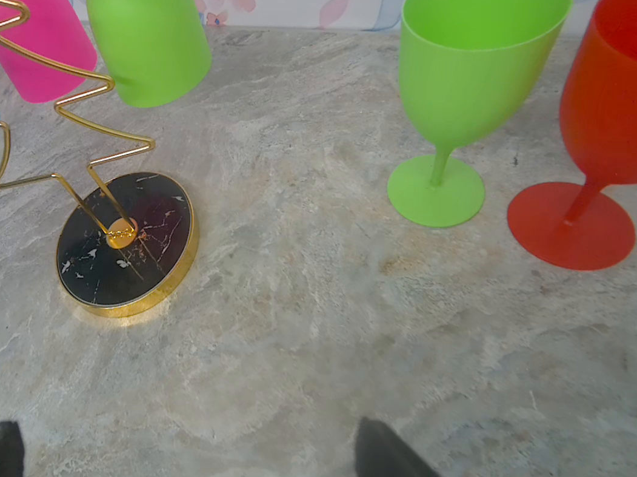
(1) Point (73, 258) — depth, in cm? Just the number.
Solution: 36.5
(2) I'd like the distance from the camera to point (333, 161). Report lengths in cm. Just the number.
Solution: 43.4
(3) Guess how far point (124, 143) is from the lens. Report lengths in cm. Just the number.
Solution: 47.0
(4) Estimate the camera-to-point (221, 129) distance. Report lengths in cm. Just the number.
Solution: 47.0
